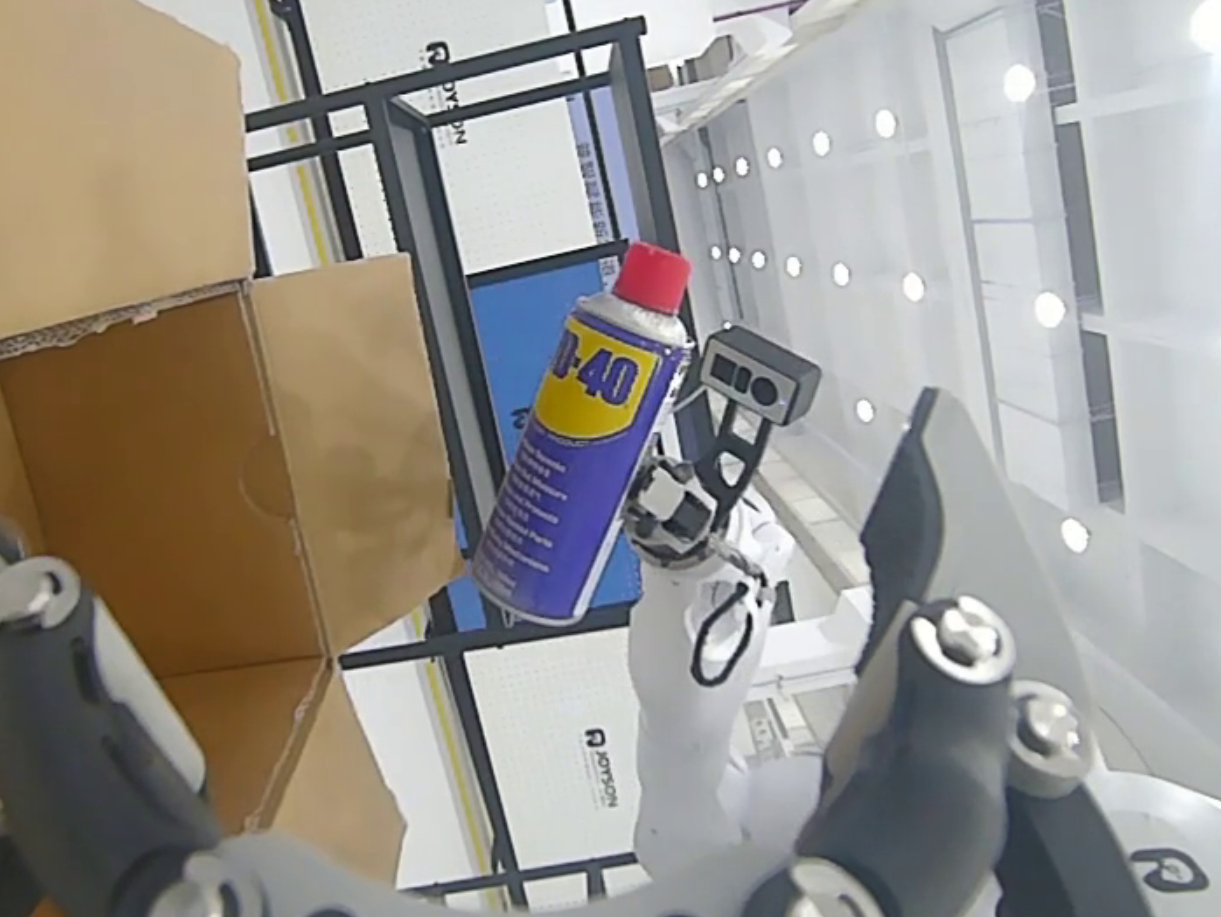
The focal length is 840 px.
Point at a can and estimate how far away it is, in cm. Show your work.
Position in the image: (606, 389)
Endpoints: (517, 617), (662, 251)
Span in the image = √((662 − 517)² + (617 − 251)²) = 394 px
Actual span ≈ 19.5 cm
Depth = focal length × actual span / span in the image = 840 × 19.5 / 394 = 41.6 cm
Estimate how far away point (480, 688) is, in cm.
329.1
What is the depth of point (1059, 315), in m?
4.620
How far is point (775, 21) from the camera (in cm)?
581.4
